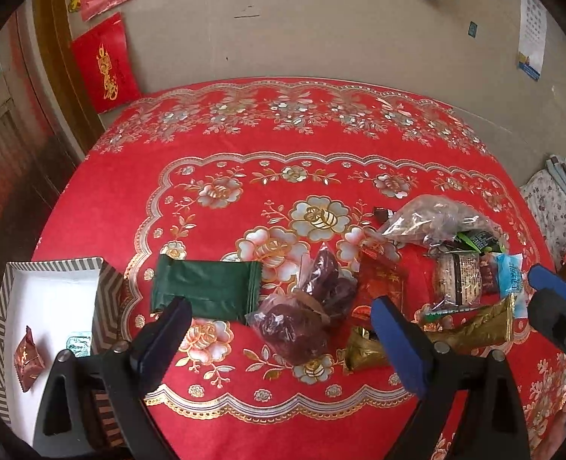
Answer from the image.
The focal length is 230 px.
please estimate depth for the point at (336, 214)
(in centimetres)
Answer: Around 22.5 centimetres.
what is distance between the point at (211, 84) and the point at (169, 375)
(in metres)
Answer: Around 0.528 metres.
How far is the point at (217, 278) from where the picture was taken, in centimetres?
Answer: Around 17.5 centimetres.
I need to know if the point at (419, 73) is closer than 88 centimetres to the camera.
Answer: Yes.
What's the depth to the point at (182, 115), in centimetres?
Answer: Around 34.3 centimetres.
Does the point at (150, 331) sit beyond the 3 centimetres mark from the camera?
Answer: Yes.
